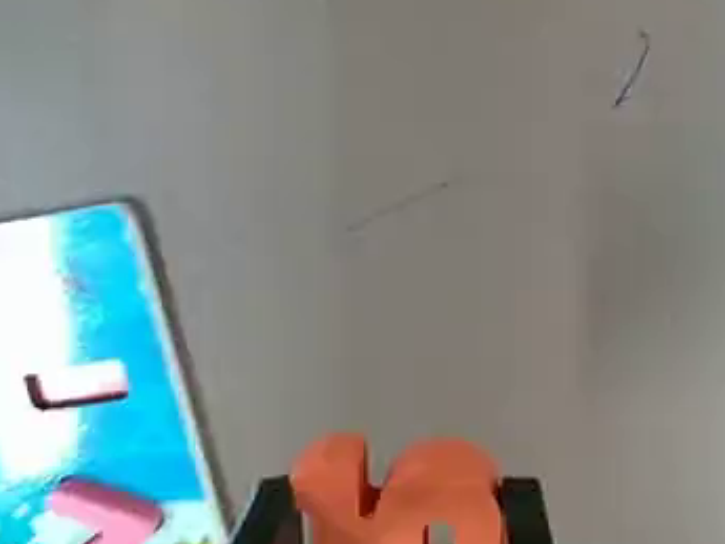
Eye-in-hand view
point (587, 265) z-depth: 229 millimeters
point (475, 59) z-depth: 219 millimeters
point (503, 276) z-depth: 234 millimeters
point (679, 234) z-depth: 222 millimeters
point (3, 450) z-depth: 272 millimeters
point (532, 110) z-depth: 220 millimeters
